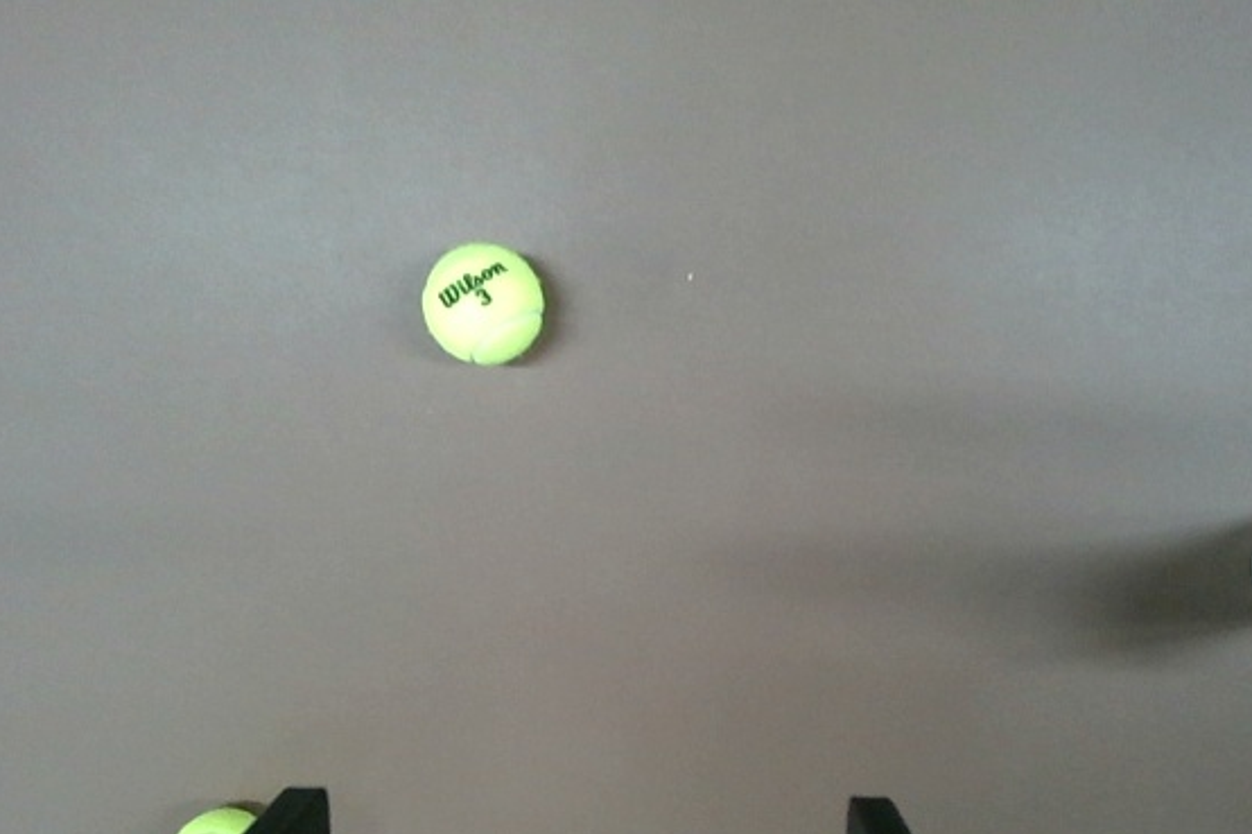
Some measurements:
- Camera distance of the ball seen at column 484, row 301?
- approximately 48.2 centimetres
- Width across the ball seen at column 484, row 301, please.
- approximately 6.7 centimetres
